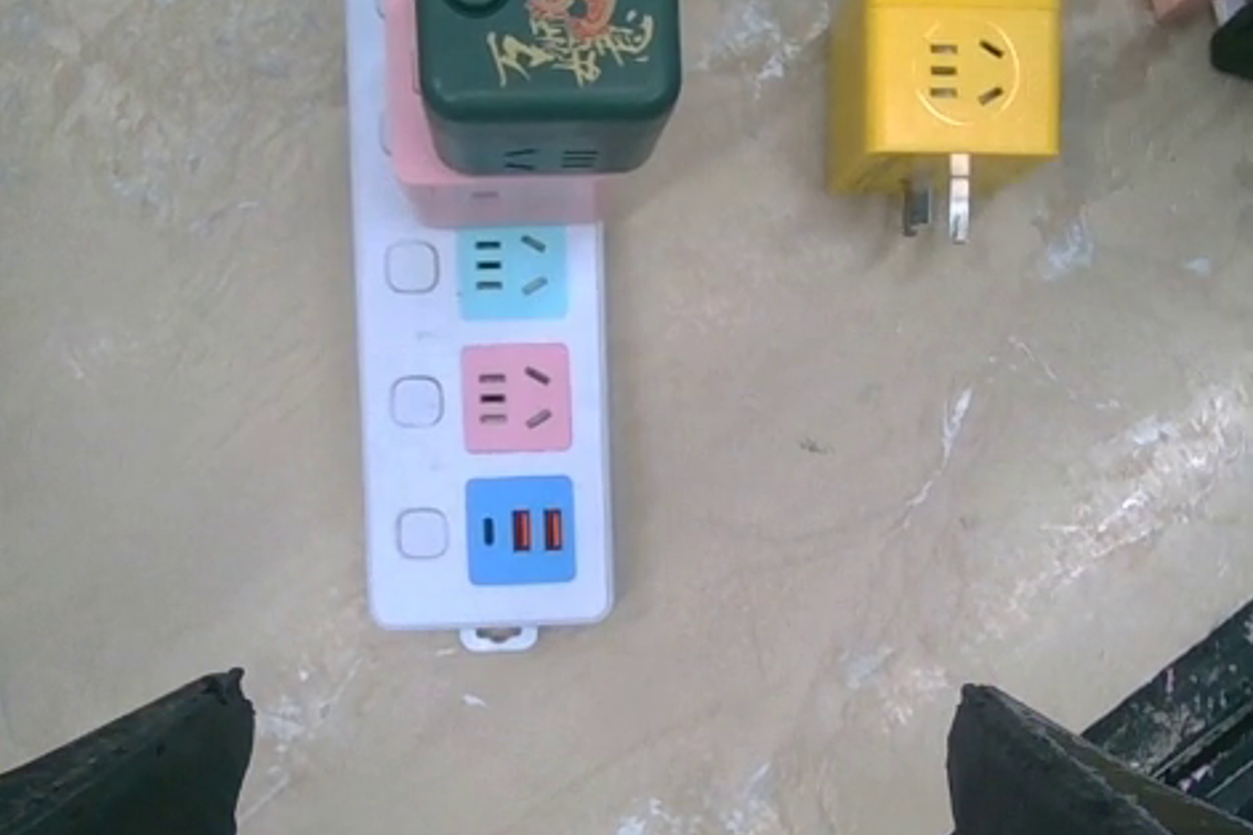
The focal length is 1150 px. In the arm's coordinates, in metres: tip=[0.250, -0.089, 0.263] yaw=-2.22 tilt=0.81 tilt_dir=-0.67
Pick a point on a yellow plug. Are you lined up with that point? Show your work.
Yellow plug: pixel (945, 30)
Spot straight below the gripper: (614, 567)
Offset right in the image ~ 0.097 m
Offset up in the image ~ 0.160 m
Image right, in the arm's axes = (cos(yaw), sin(yaw)) = (cos(-2.22), sin(-2.22)) = (-0.605, -0.797)
Image up, in the arm's axes = (-sin(yaw), cos(yaw)) = (0.797, -0.605)
Move = offset right * image right + offset up * image up = 0.097 * (-0.605, -0.797) + 0.160 * (0.797, -0.605) = (0.069, -0.174) m
Target = tip + move = (0.250, -0.089) + (0.069, -0.174) = (0.319, -0.263) m
Distance to move = sqrt(0.069**2 + (-0.174)**2) = 0.187 m
Lined up (within 0.02 m)? 0.187 >= 0.02, so no
